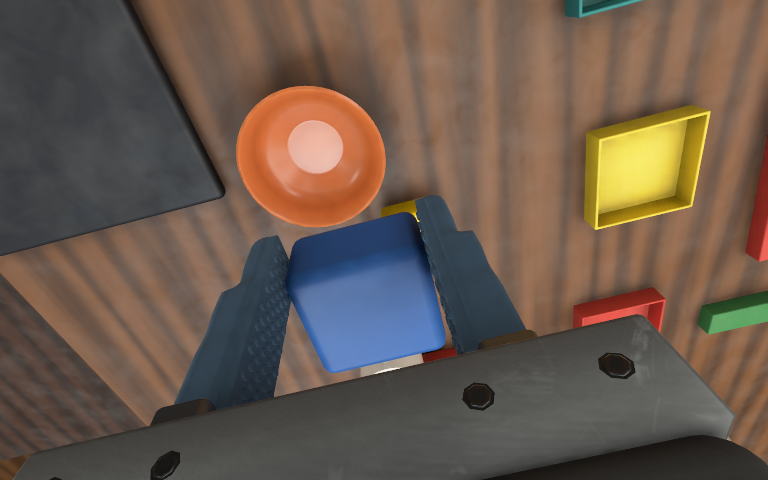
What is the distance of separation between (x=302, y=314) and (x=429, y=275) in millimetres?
48

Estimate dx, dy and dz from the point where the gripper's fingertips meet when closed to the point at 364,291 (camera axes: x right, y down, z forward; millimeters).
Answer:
(5, 19, -13)

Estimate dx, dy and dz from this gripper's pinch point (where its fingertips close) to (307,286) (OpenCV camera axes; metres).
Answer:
(-0.014, 0.017, -0.016)

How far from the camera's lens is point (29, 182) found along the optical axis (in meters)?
0.35

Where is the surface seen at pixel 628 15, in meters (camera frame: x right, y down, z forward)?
(0.200, -0.184, 0.326)

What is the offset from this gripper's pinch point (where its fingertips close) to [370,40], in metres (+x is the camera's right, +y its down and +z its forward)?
(0.001, -0.160, 0.168)

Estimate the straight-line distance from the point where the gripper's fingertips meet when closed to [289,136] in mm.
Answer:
227

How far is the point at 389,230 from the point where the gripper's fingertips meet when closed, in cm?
1.6

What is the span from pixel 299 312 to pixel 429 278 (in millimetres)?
49

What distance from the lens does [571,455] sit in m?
0.05

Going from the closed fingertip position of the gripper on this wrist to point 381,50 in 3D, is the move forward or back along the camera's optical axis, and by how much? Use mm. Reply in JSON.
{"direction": "forward", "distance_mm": 172}

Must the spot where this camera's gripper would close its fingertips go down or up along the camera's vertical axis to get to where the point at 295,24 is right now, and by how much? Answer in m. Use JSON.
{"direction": "up", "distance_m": 0.168}

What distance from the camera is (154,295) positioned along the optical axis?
0.44 metres

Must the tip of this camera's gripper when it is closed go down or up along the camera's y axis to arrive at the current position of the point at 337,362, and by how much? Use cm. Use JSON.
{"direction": "down", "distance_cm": 4.9}

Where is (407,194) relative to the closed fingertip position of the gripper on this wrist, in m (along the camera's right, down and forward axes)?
(0.035, -0.045, 0.242)

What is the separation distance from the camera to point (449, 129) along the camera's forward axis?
0.36m

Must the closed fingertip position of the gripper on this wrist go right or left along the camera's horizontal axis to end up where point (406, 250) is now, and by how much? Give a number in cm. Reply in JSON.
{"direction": "right", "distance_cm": 2.0}

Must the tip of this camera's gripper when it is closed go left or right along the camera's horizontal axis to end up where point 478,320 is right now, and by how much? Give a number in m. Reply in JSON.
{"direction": "right", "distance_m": 0.033}

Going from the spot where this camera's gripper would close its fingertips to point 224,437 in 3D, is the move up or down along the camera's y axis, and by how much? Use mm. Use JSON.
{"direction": "down", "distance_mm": 33}

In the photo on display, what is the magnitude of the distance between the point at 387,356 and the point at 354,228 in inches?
2.07
